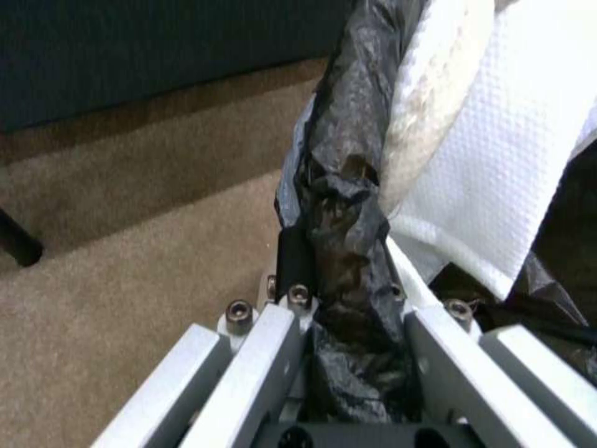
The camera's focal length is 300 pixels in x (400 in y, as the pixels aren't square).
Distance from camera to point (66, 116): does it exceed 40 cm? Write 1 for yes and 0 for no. 0
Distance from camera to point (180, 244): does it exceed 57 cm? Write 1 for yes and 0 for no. 0
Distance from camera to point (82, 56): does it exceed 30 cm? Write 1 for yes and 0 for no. 0
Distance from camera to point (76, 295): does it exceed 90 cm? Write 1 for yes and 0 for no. 0
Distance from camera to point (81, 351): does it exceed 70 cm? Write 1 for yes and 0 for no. 0
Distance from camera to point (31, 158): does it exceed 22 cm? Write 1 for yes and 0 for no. 1
